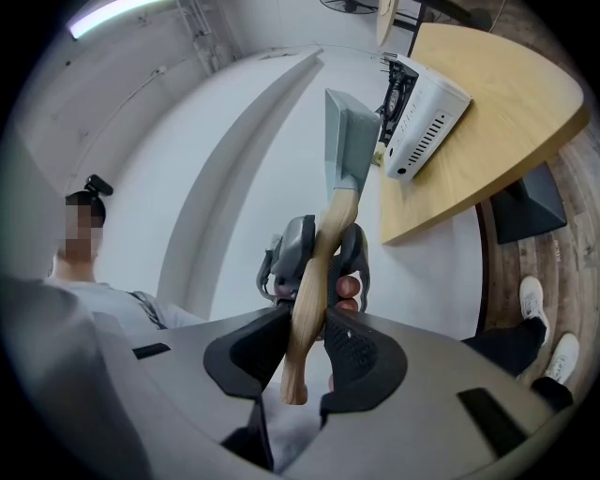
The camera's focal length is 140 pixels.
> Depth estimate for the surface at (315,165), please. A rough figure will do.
Approx. 23 inches
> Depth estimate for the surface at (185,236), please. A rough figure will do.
Approx. 18 inches
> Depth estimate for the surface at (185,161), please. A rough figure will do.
Approx. 20 inches
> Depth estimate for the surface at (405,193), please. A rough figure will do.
Approx. 13 inches
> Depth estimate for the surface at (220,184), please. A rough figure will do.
Approx. 23 inches
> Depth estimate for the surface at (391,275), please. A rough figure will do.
Approx. 17 inches
